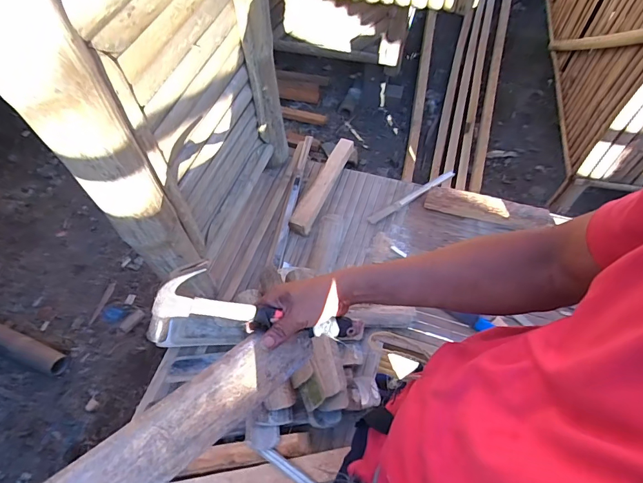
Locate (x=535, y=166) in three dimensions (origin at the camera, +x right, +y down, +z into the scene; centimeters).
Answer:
(128.4, -44.7, 241.1)

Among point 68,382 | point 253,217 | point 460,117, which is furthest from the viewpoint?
point 460,117

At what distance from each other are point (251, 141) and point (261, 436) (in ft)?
2.244

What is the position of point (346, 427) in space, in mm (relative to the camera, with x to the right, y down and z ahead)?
(52, 396, 860)

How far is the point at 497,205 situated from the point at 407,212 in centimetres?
24.3

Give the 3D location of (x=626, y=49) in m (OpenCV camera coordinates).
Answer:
(1.006, -0.633, 1.325)

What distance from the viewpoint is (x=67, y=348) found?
179.5 cm

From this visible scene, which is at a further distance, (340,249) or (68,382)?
(68,382)

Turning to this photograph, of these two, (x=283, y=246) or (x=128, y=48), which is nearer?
(x=128, y=48)

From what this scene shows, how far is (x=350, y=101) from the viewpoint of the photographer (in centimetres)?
265.4

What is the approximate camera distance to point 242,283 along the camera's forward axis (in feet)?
3.473

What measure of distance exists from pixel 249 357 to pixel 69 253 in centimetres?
201.6

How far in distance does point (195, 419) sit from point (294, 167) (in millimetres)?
910

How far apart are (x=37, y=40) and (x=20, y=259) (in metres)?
2.147

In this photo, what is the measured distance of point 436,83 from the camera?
2673 millimetres

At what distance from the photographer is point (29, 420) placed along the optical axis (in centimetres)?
164.9

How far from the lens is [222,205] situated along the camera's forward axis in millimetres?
963

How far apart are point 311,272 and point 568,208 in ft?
4.286

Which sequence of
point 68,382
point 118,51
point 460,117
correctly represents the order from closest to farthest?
point 118,51
point 68,382
point 460,117

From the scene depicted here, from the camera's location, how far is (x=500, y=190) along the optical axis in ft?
7.527

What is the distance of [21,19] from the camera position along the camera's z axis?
377mm

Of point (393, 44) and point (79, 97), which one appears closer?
point (79, 97)

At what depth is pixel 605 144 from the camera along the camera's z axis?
56.34 inches
